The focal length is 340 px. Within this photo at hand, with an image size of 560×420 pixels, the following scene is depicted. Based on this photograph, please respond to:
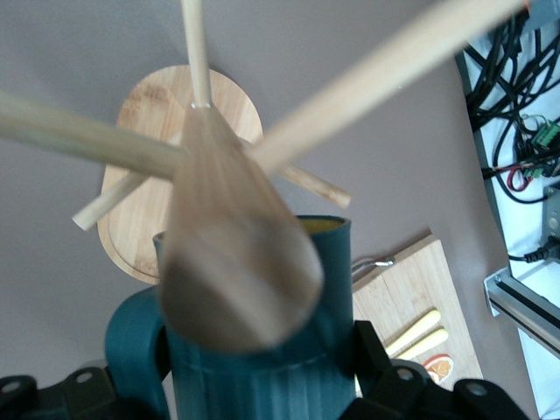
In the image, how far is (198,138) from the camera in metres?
0.154

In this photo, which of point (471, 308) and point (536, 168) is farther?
point (471, 308)

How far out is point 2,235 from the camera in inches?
12.04

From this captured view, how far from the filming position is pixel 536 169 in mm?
411

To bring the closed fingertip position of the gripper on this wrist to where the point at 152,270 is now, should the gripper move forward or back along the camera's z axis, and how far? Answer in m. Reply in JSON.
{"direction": "forward", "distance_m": 0.184}

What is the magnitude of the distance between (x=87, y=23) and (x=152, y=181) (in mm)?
135

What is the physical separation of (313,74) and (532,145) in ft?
0.998

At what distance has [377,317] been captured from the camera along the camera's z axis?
0.437 m

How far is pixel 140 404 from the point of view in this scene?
0.332 feet

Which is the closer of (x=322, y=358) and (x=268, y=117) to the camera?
(x=322, y=358)

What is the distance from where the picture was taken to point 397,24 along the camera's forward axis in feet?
1.068

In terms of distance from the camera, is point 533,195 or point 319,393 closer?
point 319,393

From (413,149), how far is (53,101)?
13.85 inches

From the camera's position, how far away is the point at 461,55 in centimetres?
35.5

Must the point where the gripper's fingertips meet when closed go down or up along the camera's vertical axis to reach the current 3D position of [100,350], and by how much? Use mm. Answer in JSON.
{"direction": "down", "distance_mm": 90}

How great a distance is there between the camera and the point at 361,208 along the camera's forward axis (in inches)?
15.40

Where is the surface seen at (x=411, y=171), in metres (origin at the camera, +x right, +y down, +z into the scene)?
(0.148, -0.048, 0.389)

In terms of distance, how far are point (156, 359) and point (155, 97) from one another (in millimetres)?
243

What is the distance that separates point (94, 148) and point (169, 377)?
286mm

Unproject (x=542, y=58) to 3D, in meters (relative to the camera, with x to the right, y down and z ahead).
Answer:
(0.284, -0.170, 0.369)

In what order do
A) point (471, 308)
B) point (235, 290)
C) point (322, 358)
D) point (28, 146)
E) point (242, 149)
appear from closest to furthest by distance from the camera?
point (235, 290), point (322, 358), point (242, 149), point (28, 146), point (471, 308)

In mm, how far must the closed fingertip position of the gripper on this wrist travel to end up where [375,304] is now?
298

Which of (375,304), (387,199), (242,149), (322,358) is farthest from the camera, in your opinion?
(375,304)

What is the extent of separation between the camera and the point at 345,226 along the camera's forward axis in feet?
0.392

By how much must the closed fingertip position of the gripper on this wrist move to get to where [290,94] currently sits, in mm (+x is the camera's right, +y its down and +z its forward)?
(18, -177, 160)

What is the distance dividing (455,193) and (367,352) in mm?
353

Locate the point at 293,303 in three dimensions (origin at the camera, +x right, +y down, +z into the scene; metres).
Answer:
(0.003, 0.026, 0.099)
